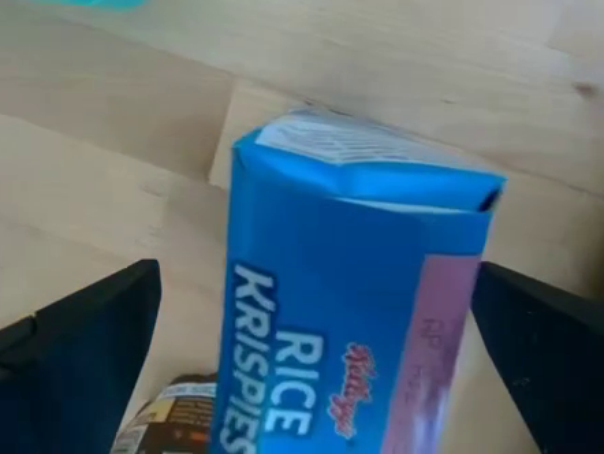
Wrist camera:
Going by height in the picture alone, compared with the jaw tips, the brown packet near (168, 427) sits lower.
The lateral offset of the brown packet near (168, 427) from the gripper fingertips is 2 inches left.
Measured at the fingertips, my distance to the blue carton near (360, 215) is 2 inches.
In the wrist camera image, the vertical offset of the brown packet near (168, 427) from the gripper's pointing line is 4 inches down.
